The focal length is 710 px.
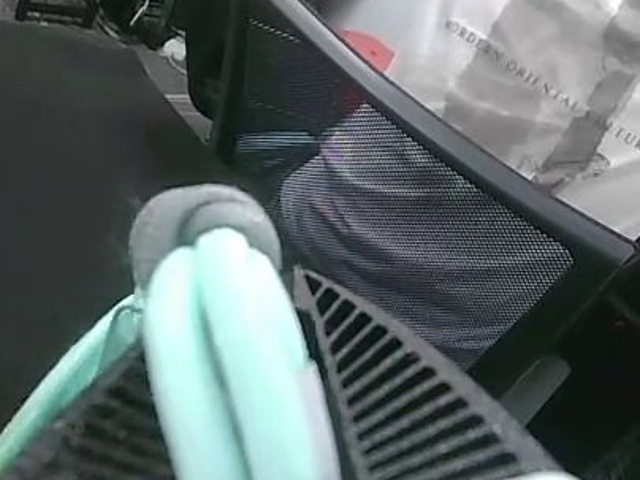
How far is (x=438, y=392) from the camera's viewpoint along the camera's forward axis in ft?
0.313

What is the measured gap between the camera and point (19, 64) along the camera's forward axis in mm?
590

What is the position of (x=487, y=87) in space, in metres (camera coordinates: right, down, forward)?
(0.163, -0.148, 0.681)

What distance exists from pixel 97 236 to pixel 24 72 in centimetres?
18.4

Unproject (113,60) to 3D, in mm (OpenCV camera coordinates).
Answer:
(-190, -165, 661)

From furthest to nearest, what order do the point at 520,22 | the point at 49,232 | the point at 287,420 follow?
the point at 520,22
the point at 49,232
the point at 287,420

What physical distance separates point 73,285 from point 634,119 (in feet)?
1.612

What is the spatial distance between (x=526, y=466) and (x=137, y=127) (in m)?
0.560

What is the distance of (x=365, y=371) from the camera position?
100mm

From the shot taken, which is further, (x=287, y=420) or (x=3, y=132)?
(x=3, y=132)

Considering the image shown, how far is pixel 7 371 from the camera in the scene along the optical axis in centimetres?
39.4

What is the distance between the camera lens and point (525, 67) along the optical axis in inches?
26.09

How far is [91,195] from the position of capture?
51.8 cm

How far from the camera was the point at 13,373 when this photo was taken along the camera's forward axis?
395mm

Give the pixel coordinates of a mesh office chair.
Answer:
(388, 192)

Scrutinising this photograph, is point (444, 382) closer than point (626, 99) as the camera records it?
Yes

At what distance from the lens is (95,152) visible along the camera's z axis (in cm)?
55.3

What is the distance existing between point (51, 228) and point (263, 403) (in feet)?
1.406
